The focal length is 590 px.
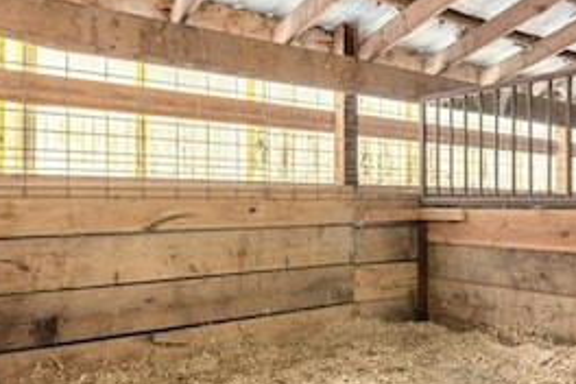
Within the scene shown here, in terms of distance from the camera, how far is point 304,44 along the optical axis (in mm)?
3741

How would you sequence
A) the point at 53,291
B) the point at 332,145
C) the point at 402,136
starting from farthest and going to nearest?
1. the point at 402,136
2. the point at 332,145
3. the point at 53,291

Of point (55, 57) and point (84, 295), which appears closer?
point (84, 295)

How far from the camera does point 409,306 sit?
11.7 ft

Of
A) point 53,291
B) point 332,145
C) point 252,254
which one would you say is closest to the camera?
point 53,291

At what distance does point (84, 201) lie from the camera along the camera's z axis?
8.87 ft

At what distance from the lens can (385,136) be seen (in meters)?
4.68

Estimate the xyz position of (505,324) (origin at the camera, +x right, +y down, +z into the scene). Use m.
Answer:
(1.20, 0.73, 3.04)

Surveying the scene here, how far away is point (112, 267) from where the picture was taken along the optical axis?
274cm

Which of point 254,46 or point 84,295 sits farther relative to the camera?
point 254,46

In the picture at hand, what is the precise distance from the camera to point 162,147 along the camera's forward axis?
365 cm

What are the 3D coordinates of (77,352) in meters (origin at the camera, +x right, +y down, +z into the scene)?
(-0.87, 0.69, 2.63)

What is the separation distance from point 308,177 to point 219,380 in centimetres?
192

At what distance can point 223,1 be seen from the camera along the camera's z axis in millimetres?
3430

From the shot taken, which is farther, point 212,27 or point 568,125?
point 212,27

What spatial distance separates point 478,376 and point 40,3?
2570mm

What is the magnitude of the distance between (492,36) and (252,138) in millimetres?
1688

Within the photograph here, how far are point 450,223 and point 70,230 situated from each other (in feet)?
6.75

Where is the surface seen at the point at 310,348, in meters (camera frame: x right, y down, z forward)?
(0.14, 0.83, 3.06)

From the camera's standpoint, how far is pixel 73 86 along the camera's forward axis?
3.46m

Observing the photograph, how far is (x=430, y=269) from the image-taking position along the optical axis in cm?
359

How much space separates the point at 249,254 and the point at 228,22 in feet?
4.34

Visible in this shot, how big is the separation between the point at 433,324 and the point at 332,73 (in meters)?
1.65
